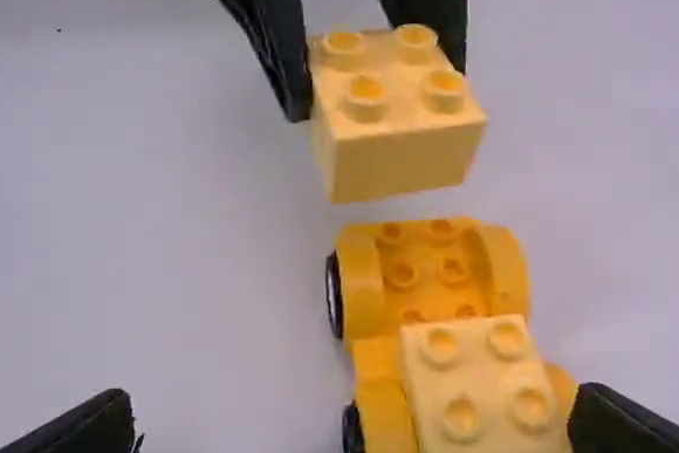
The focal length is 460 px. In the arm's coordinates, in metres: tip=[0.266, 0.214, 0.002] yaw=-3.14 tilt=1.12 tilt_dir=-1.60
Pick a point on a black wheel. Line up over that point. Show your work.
Black wheel: pixel (328, 270)
Where the gripper would land: (352, 426)
Offset right in the image: about -0.007 m
Offset up in the image: about 0.052 m
Image right, in the arm's axes = (cos(yaw), sin(yaw)) = (cos(-3.14), sin(-3.14)) = (-1.000, -0.002)
Image up, in the arm's axes = (-sin(yaw), cos(yaw)) = (0.002, -1.000)
Move = offset right * image right + offset up * image up = -0.007 * (-1.000, -0.002) + 0.052 * (0.002, -1.000) = (0.007, -0.052) m
New position = tip + move = (0.266, 0.214) + (0.007, -0.052) = (0.273, 0.162) m
Length of the move = sqrt(0.007^2 + (-0.052)^2) = 0.052 m
Lined up before the move (within 0.02 m)? 0.052 >= 0.02, so no
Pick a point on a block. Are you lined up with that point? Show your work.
Block: pixel (398, 118)
Where the gripper would land: (352, 426)
Offset right in the image: about 0.007 m
Offset up in the image: about 0.043 m
Image right, in the arm's axes = (cos(yaw), sin(yaw)) = (cos(-3.14), sin(-3.14)) = (-1.000, -0.002)
Image up, in the arm's axes = (-sin(yaw), cos(yaw)) = (0.002, -1.000)
Move = offset right * image right + offset up * image up = 0.007 * (-1.000, -0.002) + 0.043 * (0.002, -1.000) = (-0.007, -0.043) m
New position = tip + move = (0.266, 0.214) + (-0.007, -0.043) = (0.259, 0.171) m
Length of the move = sqrt((-0.007)^2 + (-0.043)^2) = 0.044 m
Lined up (within 0.02 m)? 0.044 >= 0.02, so no
